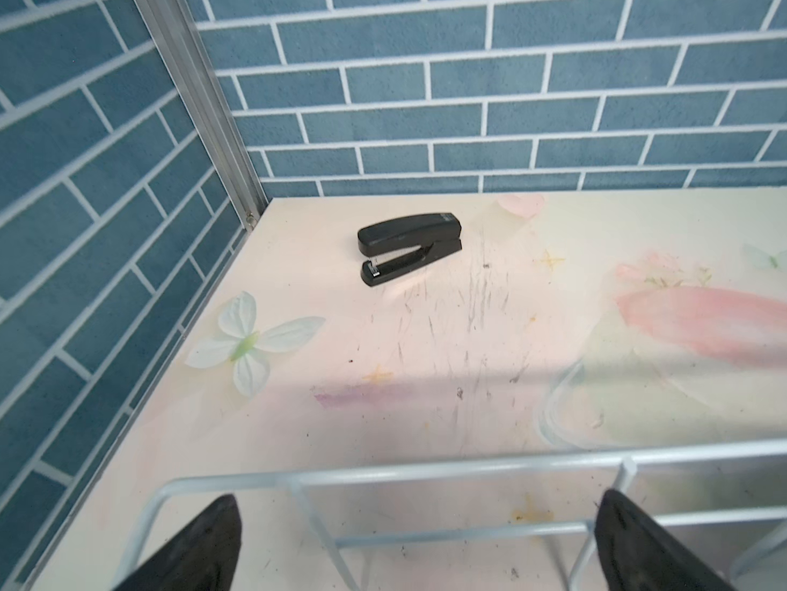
Say how far the tool tip is from the black stapler located at (409, 247). (in meters)
=> 0.285 m, roughly.
